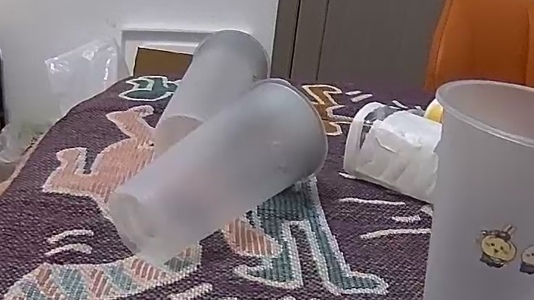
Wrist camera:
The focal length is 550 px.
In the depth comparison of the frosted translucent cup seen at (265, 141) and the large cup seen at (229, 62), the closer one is the frosted translucent cup.
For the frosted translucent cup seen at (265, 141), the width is 64 mm.
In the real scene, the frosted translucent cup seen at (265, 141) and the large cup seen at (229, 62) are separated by 177 mm, point to point.
